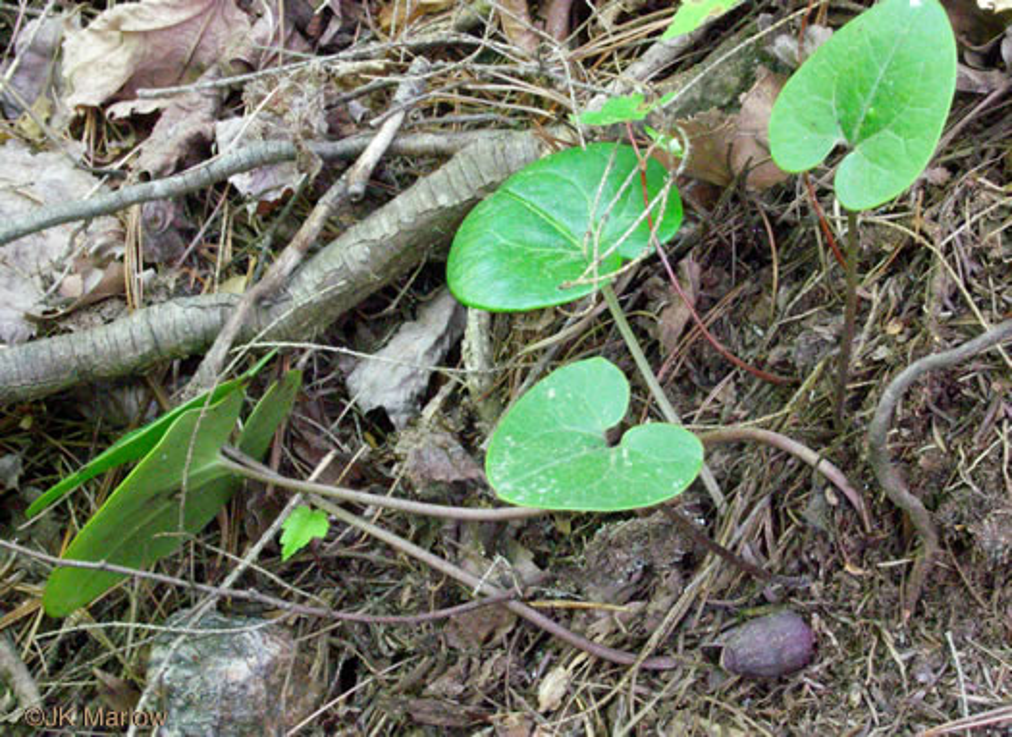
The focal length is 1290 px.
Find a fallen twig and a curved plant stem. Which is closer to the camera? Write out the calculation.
Fallen twig: pixel (307, 230), depth ≈ 36.3 cm
Curved plant stem: pixel (496, 593), depth ≈ 32.6 cm
Comparison: 32.6 < 36.3
Answer: curved plant stem
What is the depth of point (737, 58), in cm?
35.0
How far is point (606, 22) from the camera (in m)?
0.378
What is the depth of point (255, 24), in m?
0.417
